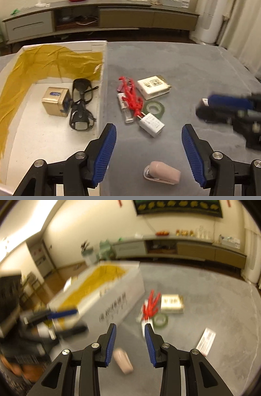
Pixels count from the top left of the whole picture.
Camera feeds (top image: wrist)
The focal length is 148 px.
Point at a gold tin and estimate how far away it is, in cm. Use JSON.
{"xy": [56, 100], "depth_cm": 25.1}
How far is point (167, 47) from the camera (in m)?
0.596
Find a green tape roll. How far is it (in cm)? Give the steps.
Position in the image: (154, 108)
Edges: (144, 104), (164, 112)
Apparent size = √((164 - 144)² + (112 - 104)²) = 22 px
Actual size ≈ 5.0 cm
Distance = focal length × actual size / apparent size = 148 × 5.0 / 22 = 33.6 cm
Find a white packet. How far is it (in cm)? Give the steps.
Position in the image: (153, 87)
Edges: (139, 91), (165, 82)
Apparent size = √((165 - 139)² + (91 - 82)²) = 28 px
Actual size ≈ 7.1 cm
Distance = focal length × actual size / apparent size = 148 × 7.1 / 28 = 37.5 cm
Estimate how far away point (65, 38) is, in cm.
144.3
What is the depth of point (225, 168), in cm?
6.3
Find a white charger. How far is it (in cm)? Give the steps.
Position in the image: (152, 125)
Edges: (142, 117), (160, 132)
Apparent size = √((160 - 142)² + (132 - 117)²) = 23 px
Actual size ≈ 4.6 cm
Distance = focal length × actual size / apparent size = 148 × 4.6 / 23 = 29.6 cm
